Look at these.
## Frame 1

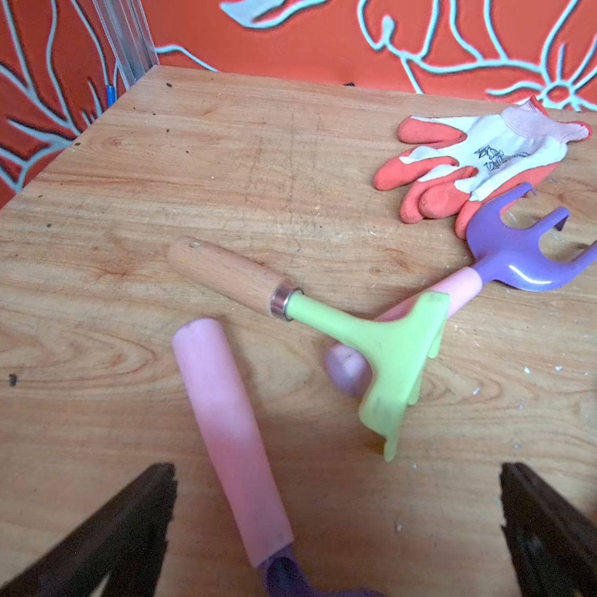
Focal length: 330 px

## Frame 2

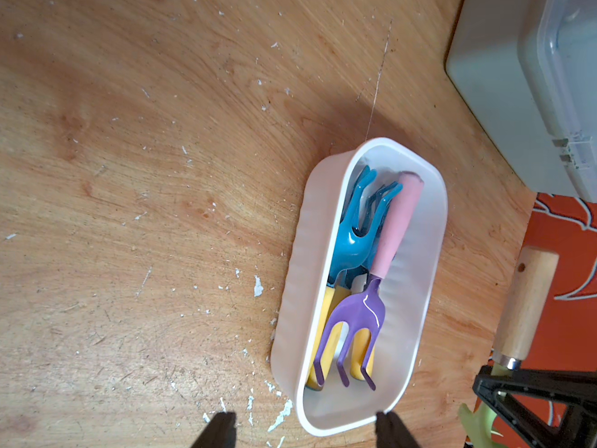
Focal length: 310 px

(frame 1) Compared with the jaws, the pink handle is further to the left in the image.
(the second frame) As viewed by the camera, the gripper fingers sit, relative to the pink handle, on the left.
